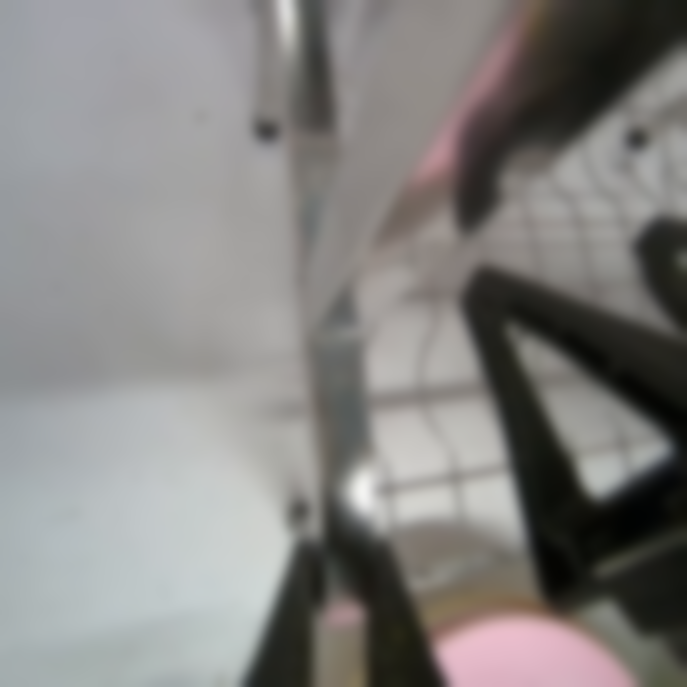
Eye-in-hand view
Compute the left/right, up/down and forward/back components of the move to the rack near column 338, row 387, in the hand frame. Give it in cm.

0.0 cm to the right, 4.5 cm up and 0.1 cm forward, gripper frame.

